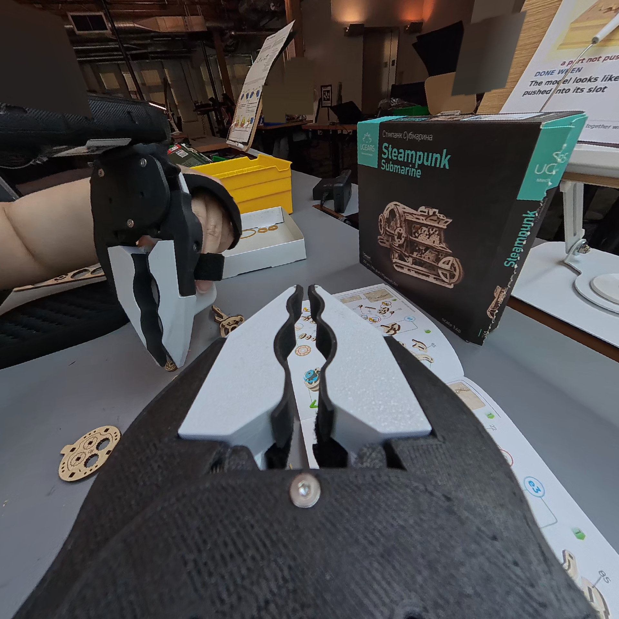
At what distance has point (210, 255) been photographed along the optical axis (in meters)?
0.21

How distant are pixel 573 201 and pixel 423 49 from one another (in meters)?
1.94

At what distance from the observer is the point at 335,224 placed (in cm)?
51.2

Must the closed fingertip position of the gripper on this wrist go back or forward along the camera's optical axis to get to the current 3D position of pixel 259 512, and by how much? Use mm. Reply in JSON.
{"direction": "back", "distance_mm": 106}

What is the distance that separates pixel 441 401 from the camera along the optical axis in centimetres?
7.2

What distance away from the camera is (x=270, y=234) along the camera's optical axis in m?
0.51

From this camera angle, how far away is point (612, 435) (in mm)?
171

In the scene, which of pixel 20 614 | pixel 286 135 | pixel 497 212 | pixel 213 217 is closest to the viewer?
pixel 20 614

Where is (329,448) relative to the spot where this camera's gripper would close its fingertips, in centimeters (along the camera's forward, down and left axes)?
(2.7, 10.9, -1.5)

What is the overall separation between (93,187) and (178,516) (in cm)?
23.5

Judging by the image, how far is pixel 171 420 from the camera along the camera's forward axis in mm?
67

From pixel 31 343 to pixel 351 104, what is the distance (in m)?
2.49

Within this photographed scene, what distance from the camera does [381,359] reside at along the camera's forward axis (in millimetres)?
86

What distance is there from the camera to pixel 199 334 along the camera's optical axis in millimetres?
299

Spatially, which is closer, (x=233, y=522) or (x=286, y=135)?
(x=233, y=522)

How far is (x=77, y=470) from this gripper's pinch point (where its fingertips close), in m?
0.22

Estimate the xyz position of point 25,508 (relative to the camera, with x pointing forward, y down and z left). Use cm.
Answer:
(17.6, 13.5, 19.3)

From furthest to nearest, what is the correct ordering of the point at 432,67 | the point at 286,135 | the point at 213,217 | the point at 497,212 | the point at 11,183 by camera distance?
the point at 286,135 > the point at 432,67 > the point at 11,183 > the point at 213,217 > the point at 497,212

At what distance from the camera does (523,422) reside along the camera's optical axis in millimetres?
185

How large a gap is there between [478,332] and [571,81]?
8.23 inches

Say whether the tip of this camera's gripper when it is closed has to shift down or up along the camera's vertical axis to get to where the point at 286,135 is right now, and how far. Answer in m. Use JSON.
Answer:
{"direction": "up", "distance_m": 2.546}

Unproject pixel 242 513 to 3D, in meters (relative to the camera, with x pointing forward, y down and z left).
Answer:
(0.047, 0.037, 0.012)

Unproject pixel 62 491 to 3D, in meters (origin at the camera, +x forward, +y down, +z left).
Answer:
(0.183, 0.128, 0.174)

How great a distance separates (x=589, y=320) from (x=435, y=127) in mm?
230

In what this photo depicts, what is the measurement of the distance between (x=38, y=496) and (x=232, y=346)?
22.1 cm

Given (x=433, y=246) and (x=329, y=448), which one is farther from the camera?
(x=433, y=246)

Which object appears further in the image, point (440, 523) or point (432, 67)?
point (432, 67)
